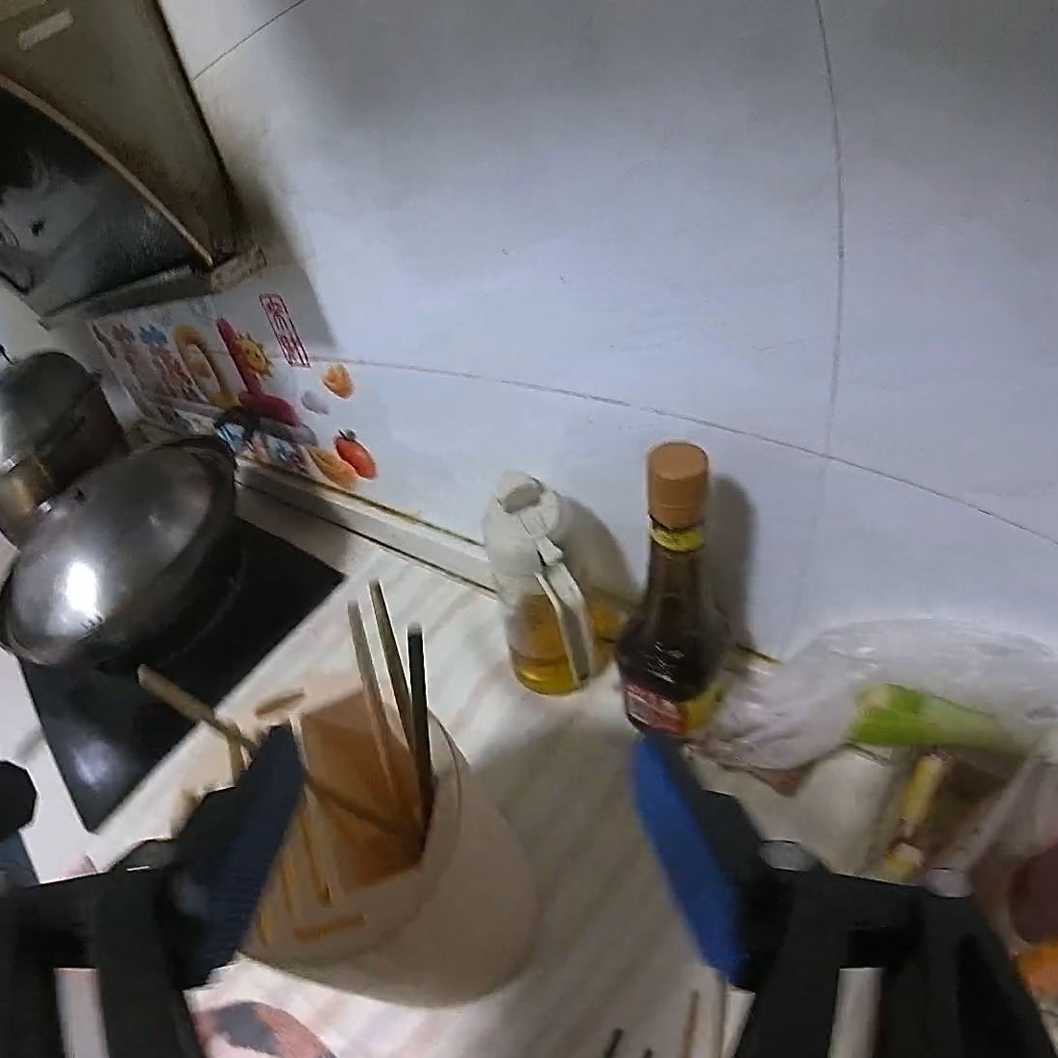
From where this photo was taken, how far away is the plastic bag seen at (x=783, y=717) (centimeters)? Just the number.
37
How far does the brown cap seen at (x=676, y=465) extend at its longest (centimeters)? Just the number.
5
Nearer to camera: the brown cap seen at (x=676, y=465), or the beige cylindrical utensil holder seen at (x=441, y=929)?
beige cylindrical utensil holder
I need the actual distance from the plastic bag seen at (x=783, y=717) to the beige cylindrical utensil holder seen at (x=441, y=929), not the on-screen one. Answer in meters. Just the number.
0.28
